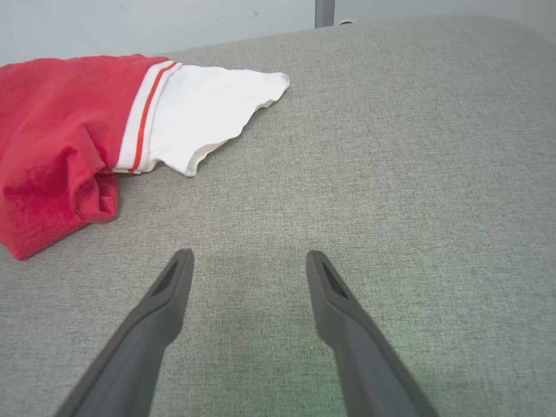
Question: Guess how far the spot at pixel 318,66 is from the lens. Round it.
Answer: 27 cm.

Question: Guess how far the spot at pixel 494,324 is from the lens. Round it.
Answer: 15 cm.

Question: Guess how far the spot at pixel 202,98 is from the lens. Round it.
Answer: 23 cm.

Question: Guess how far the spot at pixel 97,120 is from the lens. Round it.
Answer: 18 cm.

